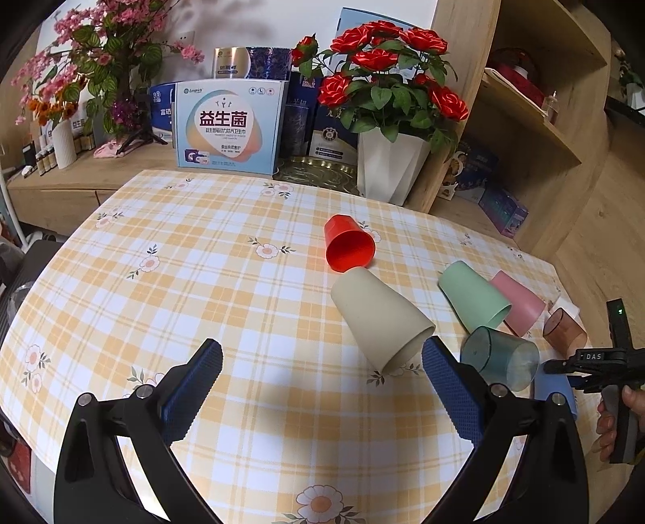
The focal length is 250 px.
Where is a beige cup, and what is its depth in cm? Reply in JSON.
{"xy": [383, 318], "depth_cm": 21.7}
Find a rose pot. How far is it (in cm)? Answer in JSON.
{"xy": [391, 165], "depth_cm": 46.2}
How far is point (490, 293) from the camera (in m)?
0.266
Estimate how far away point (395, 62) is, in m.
0.264
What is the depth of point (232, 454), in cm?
15.4
